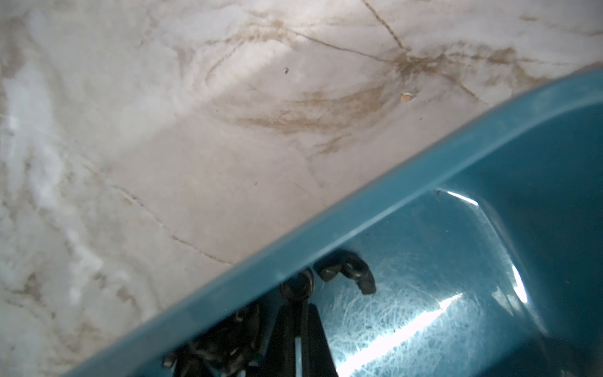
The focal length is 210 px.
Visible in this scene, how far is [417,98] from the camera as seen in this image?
0.098 metres

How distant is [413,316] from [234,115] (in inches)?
4.75

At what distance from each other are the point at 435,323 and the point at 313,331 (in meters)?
0.065

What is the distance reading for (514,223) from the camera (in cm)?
9.4

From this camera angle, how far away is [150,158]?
0.097m

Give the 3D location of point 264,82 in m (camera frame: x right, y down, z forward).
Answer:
(-0.015, -0.049, 0.096)

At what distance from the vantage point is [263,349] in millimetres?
97

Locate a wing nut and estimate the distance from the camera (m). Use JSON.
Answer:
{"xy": [297, 286], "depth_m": 0.094}

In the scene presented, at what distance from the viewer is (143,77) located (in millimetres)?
95

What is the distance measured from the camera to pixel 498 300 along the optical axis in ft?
0.320

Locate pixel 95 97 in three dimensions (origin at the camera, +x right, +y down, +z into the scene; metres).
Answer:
(-0.091, -0.042, 0.095)

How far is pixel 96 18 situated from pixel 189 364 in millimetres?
147

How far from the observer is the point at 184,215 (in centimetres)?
9.8

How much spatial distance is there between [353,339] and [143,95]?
0.469 ft

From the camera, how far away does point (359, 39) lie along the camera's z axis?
3.81 inches
